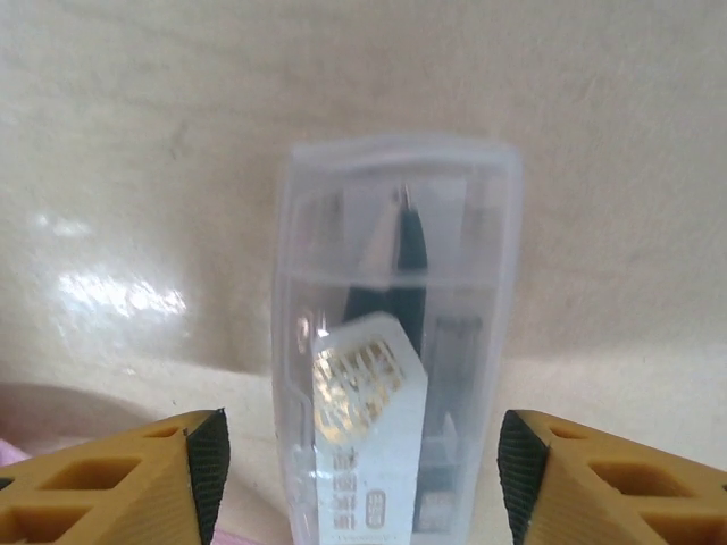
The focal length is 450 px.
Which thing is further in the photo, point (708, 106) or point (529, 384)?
point (529, 384)

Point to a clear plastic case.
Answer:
(398, 285)

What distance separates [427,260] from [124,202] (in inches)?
2.38

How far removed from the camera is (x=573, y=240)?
0.093 m

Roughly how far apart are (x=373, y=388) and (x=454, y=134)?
0.051 metres

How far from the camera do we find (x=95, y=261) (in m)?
0.092

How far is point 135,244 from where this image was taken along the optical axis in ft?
0.297

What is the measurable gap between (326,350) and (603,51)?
73mm

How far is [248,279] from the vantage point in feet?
0.310

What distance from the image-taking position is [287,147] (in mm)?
83

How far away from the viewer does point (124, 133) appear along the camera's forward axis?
81 millimetres

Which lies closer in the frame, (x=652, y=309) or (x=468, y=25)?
(x=468, y=25)

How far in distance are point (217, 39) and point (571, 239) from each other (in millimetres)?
77

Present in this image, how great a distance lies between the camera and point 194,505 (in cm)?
7.8

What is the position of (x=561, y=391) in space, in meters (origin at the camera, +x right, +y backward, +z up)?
(0.050, -0.111, -0.030)

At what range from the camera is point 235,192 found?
8.7 centimetres

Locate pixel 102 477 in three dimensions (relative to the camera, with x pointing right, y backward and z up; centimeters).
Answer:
(-4.3, -7.3, -3.4)

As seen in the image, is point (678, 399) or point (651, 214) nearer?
point (651, 214)
